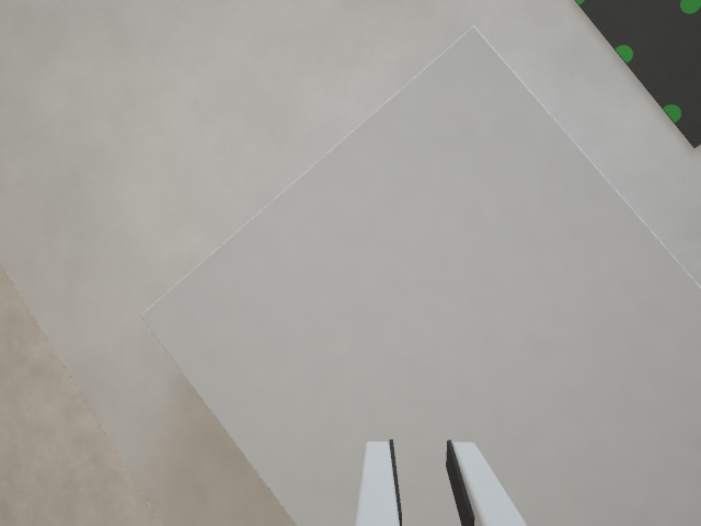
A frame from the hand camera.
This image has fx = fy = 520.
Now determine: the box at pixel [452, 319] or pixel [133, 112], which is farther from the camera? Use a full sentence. Measured from the camera, the farther of the box at pixel [452, 319] and pixel [133, 112] is pixel [133, 112].
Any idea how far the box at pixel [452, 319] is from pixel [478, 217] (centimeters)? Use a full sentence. The segment joining the box at pixel [452, 319] and pixel [478, 217] has a length of 4.2 centimeters.
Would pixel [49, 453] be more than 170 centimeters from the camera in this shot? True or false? false
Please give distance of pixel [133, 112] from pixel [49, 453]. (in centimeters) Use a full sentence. Going straight from pixel [133, 112] to pixel [49, 453] covers 124.4 centimeters.
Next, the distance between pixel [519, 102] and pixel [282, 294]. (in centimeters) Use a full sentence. As the crow flies, pixel [519, 102] to pixel [282, 294] is 12.3 centimeters.
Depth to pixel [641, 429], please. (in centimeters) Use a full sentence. As far as I can tell, pixel [641, 429] is 19.8 centimeters from the camera.
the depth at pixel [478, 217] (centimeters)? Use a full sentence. Measured from the camera, pixel [478, 217] is 20.6 centimeters away.
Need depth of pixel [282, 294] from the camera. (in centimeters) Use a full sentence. Pixel [282, 294] has a depth from the camera of 22.0 centimeters.
